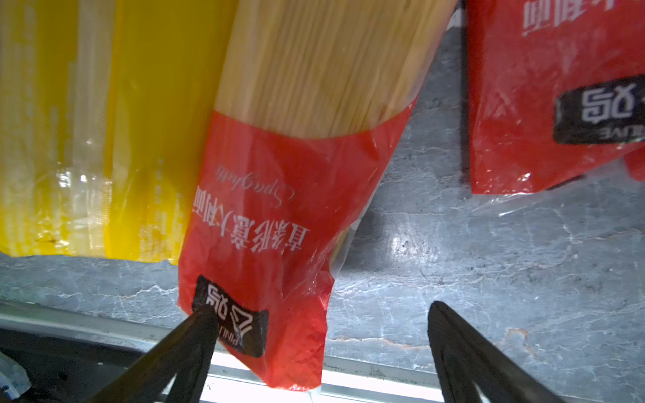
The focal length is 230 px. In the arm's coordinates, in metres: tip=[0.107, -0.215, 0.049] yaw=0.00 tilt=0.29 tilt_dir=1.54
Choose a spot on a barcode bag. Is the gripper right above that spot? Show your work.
Barcode bag: pixel (326, 64)
Where the gripper would land: (322, 304)
Offset right in the image ≈ 0.001 m
Offset up in the image ≈ 0.093 m
Image right, in the arm's axes = (cos(yaw), sin(yaw)) = (cos(0.00), sin(0.00)) = (1.000, 0.000)
Image up, in the arm's axes = (-sin(yaw), cos(yaw)) = (0.000, 1.000)
Move = offset right · image right + offset up · image up = 0.001 · (1.000, 0.000) + 0.093 · (0.000, 1.000) = (0.001, 0.093) m
Target = tip + move = (0.107, -0.215) + (0.001, 0.093) = (0.108, -0.122) m
Length of the move = √(0.001² + 0.093²) = 0.093 m
Lined up (within 0.02 m)? 0.093 ≥ 0.02, so no
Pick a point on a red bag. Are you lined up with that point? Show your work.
Red bag: pixel (556, 55)
Where the gripper would land: (322, 304)
Offset right in the image ≈ 0.091 m
Offset up in the image ≈ 0.100 m
Image right, in the arm's axes = (cos(yaw), sin(yaw)) = (cos(0.00), sin(0.00)) = (1.000, 0.000)
Image up, in the arm's axes = (-sin(yaw), cos(yaw)) = (0.000, 1.000)
Move = offset right · image right + offset up · image up = 0.091 · (1.000, 0.000) + 0.100 · (0.000, 1.000) = (0.091, 0.100) m
Target = tip + move = (0.107, -0.215) + (0.091, 0.100) = (0.198, -0.115) m
Length of the move = √(0.091² + 0.100²) = 0.135 m
Lined up (within 0.02 m)? 0.135 ≥ 0.02, so no
